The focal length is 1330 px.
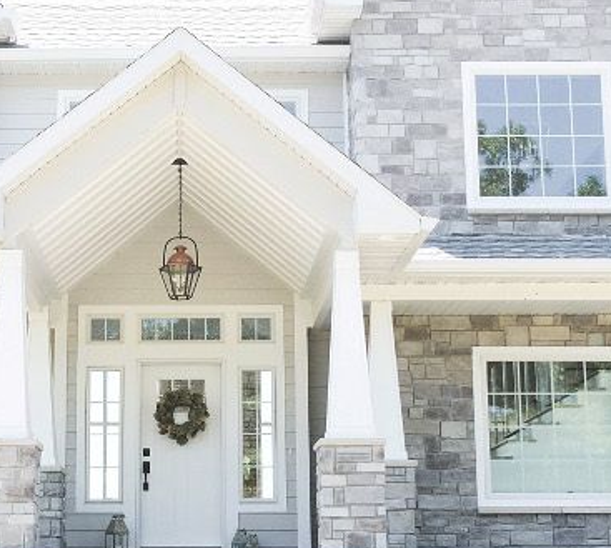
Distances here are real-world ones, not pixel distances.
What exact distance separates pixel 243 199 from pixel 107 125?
5.22ft

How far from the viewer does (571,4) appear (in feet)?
43.7

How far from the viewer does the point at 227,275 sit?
12905 millimetres

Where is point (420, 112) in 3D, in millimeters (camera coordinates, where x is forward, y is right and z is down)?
(12965, 1110, -1560)

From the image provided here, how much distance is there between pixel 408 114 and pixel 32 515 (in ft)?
18.4

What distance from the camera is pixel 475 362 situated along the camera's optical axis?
12380 millimetres

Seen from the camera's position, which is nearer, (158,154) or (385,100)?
(158,154)

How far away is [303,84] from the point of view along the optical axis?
45.0 ft

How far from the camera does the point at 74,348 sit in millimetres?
12787

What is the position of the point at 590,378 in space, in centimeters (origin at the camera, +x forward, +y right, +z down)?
(1256, 267, 99)

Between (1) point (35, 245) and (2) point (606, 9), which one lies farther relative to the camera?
(2) point (606, 9)

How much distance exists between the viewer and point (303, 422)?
1258cm

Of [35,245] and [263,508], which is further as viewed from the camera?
[263,508]

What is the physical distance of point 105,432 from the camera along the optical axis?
12755 millimetres

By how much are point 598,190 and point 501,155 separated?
0.99 m

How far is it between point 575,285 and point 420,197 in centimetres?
182

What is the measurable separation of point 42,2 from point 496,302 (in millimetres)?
6426

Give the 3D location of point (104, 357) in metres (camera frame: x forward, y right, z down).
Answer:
(12.81, -1.95, 0.80)

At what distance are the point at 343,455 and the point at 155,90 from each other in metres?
3.08

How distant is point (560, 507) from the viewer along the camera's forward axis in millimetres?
12139

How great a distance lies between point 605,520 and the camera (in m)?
12.1
